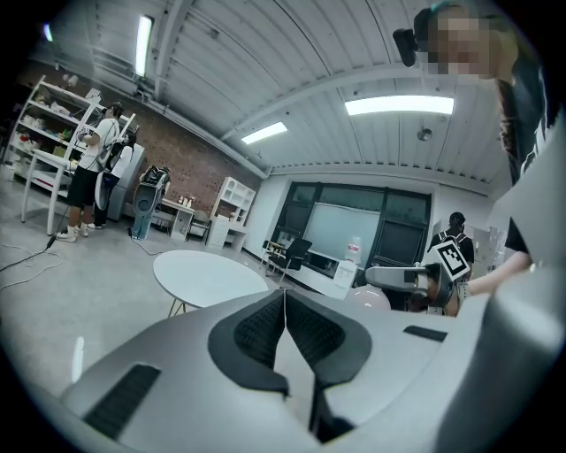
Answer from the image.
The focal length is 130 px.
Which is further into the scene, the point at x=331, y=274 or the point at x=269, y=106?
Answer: The point at x=331, y=274, I'd say.
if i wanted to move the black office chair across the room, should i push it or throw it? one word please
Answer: push
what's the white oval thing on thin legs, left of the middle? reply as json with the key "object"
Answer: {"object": "table"}
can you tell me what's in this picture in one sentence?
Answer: a fisheye view from a gripper in a bright room with a brick wall, white furniture and shelves, and several people standing around, some wearing gear on their backs.
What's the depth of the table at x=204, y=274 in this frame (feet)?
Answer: The table at x=204, y=274 sits about 1.7 feet away.
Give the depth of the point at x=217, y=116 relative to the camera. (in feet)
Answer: Maybe 7.7 feet.
